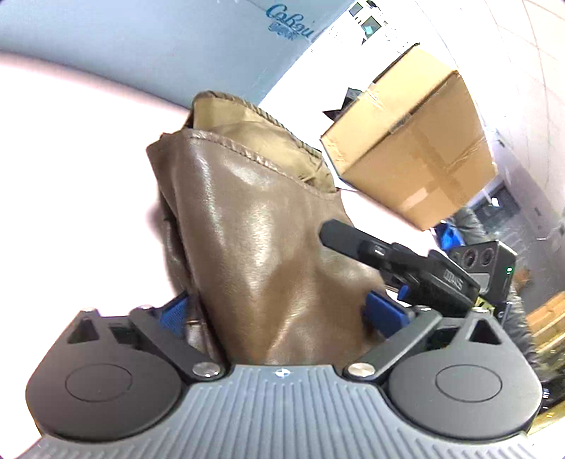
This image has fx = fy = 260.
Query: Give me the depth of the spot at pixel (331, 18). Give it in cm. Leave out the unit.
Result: 20.6
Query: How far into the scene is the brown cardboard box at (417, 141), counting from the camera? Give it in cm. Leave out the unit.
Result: 39.6
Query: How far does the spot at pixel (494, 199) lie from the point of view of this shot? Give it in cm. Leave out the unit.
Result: 427.8
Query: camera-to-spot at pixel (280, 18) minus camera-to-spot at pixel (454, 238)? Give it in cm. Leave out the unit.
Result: -53.4
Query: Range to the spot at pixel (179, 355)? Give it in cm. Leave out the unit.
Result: 6.7
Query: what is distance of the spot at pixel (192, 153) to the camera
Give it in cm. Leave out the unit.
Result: 12.2
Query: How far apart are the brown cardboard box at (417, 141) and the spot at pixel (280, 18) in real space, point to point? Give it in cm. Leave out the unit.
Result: 31.1
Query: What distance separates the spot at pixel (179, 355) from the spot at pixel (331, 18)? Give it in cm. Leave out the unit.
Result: 30.2
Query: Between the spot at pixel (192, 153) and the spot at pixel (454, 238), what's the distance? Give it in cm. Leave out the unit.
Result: 85.7
